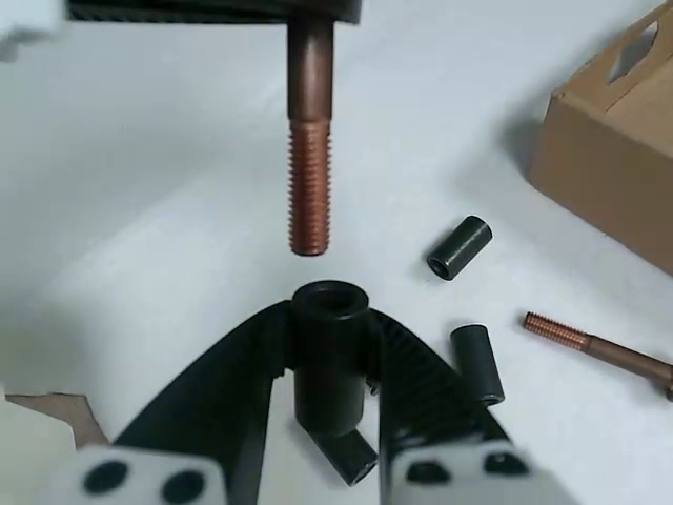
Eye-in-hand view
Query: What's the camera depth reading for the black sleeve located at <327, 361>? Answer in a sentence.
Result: The photo places the black sleeve located at <327, 361> at a depth of 4.9 inches.
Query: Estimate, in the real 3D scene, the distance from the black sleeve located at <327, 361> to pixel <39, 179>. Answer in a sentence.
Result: The estimated distance from pixel <39, 179> to the black sleeve located at <327, 361> is 11.6 inches.
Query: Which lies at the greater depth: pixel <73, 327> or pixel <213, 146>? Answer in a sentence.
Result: Measured from the camera, the farther of pixel <73, 327> and pixel <213, 146> is pixel <213, 146>.
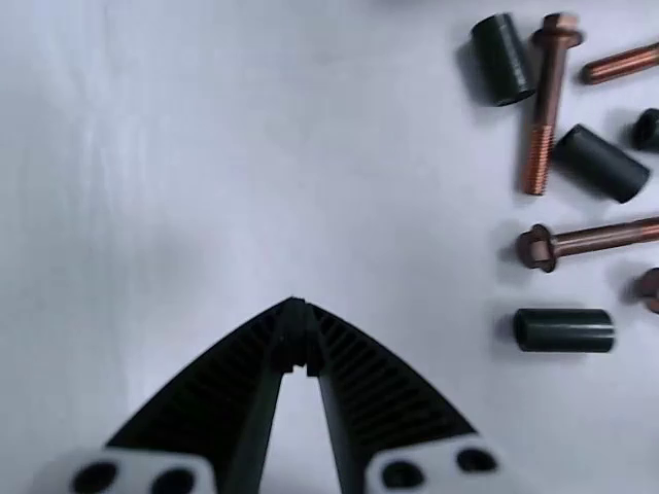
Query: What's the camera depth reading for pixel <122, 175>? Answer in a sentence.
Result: The photo places pixel <122, 175> at a depth of 8.4 inches.
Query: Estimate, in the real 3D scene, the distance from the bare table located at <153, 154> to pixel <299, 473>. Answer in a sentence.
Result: The estimated distance from pixel <299, 473> to the bare table located at <153, 154> is 6.2 inches.
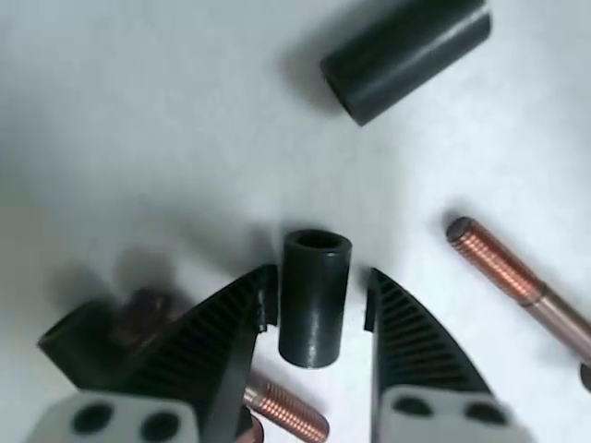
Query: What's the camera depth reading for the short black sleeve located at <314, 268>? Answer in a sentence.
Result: The photo places the short black sleeve located at <314, 268> at a depth of 3.9 inches.
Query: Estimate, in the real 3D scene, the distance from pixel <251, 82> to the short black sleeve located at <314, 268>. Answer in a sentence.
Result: The estimated distance from the short black sleeve located at <314, 268> to pixel <251, 82> is 1.8 inches.
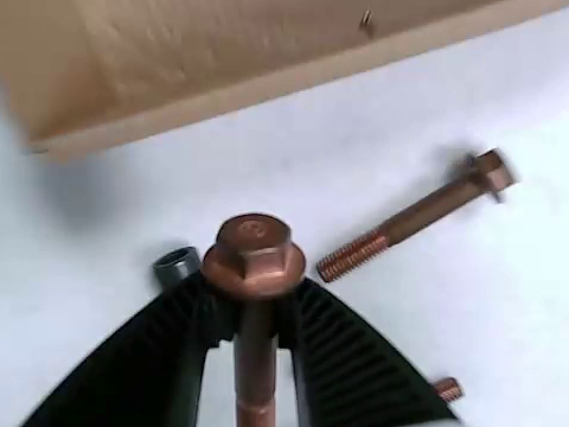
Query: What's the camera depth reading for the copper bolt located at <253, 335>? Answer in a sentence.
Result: The photo places the copper bolt located at <253, 335> at a depth of 4.9 inches.
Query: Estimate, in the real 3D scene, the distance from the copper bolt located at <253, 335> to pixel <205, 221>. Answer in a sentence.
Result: The estimated distance from pixel <205, 221> to the copper bolt located at <253, 335> is 3.8 inches.
